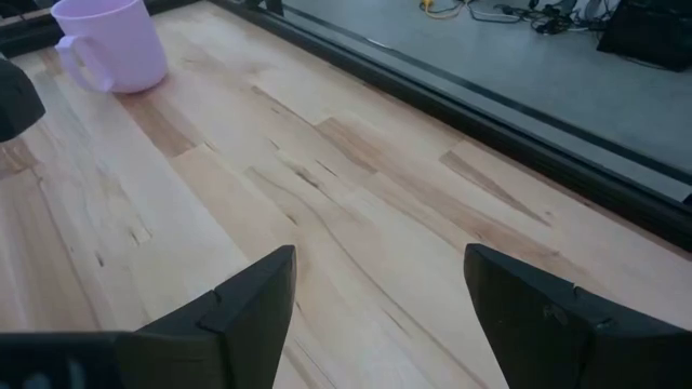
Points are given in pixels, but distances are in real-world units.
**Distance of the point at (423, 110) relative to the point at (634, 228)?**
It's about 20.4 centimetres.

**Next, the distance between the point at (489, 166) and the point at (308, 36).**
Best guess: 30.5 centimetres.

**Depth comparison between the point at (296, 318) and the point at (489, 166): which is farther?**
The point at (489, 166) is farther.

**Under 16 centimetres from the camera, the point at (80, 244)?**
no

**What's the distance to the point at (354, 186) from the camera position?**
Depth: 29.7 centimetres.

**Is the camera more than 59 centimetres away from the point at (423, 110)?**
no

**need distance the point at (354, 186) to the point at (296, 318)**
It's about 12.0 centimetres.

